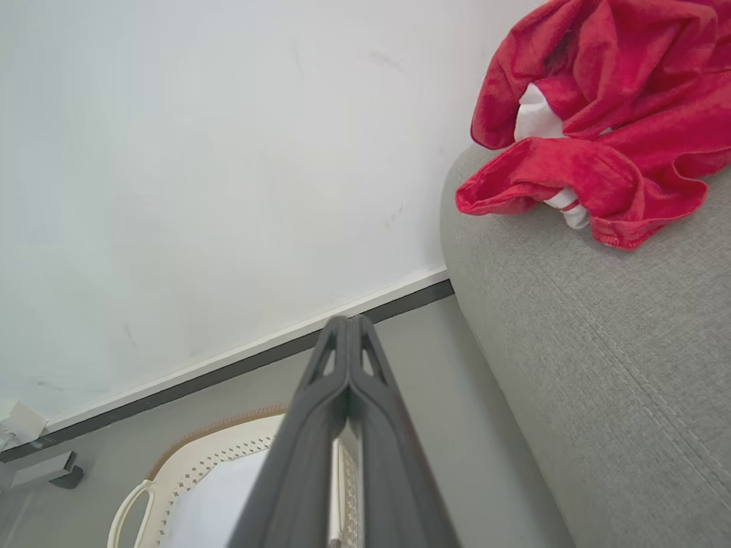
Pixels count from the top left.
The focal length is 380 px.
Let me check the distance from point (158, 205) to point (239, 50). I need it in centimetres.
Estimated: 25.9 centimetres.
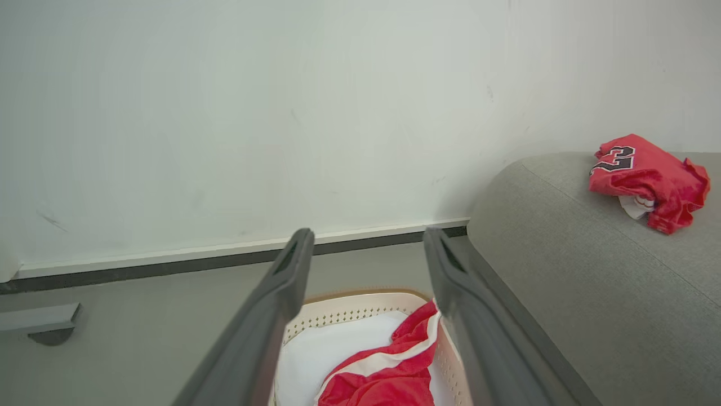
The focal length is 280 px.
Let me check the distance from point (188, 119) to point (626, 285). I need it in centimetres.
Estimated: 74.0 centimetres.
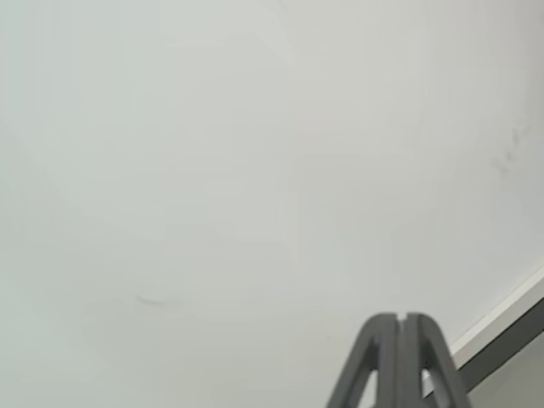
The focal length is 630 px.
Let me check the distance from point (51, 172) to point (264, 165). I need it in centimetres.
Estimated: 18.9 centimetres.
